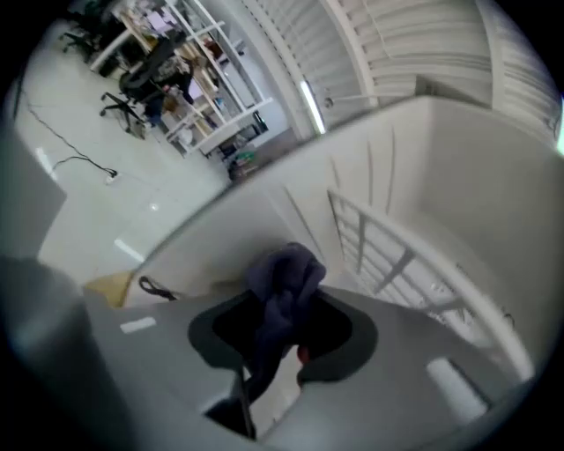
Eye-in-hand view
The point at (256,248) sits 101 millimeters from the camera.
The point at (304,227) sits 109 millimeters from the camera.
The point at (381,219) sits 76 millimeters from the camera.
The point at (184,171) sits 1768 millimeters from the camera.
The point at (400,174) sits 127 millimeters from the camera.
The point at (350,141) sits 86 millimeters from the camera.
